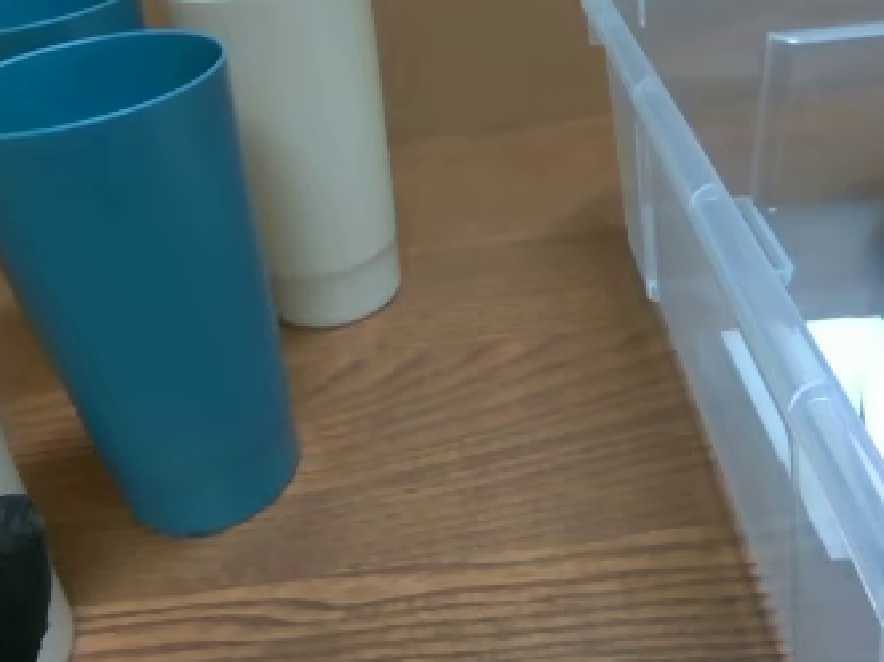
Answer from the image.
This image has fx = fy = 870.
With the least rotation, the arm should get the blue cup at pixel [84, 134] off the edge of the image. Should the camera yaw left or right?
right
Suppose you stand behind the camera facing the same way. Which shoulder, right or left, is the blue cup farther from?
right
